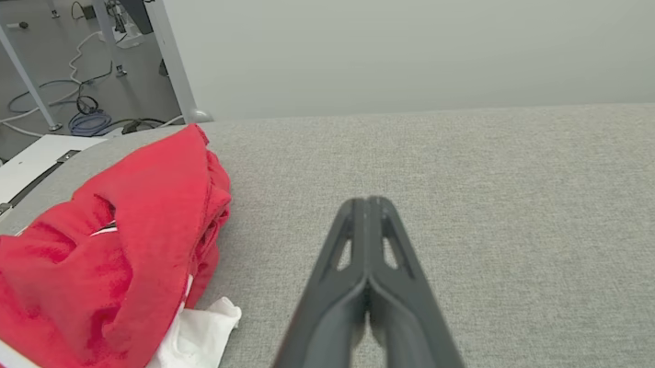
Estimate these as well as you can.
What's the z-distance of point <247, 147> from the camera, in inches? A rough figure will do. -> 17 inches.
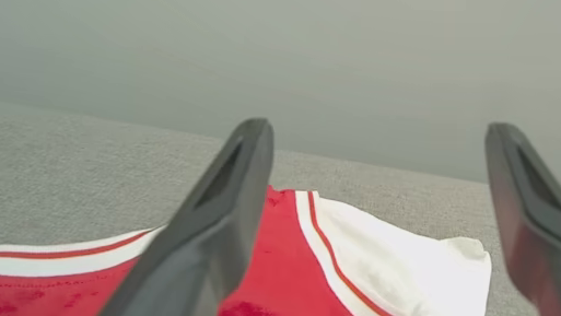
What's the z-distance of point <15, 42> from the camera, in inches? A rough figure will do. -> 31 inches.
